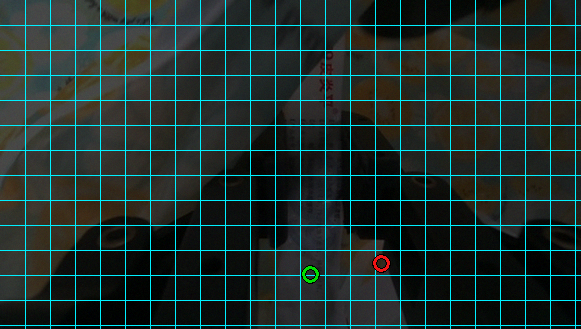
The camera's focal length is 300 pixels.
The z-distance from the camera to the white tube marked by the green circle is 9.8 centimeters.
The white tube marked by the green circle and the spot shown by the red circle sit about 10.0 centimeters from each other.
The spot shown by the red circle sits 18.2 centimeters from the camera.
